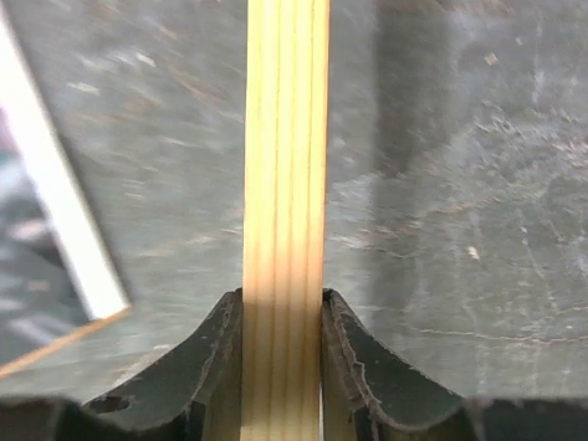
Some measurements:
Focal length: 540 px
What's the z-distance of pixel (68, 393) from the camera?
255 mm
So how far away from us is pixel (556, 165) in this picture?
204 mm
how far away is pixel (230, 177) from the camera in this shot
235 mm
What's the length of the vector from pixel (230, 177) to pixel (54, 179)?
87 mm
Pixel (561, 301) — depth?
203 mm
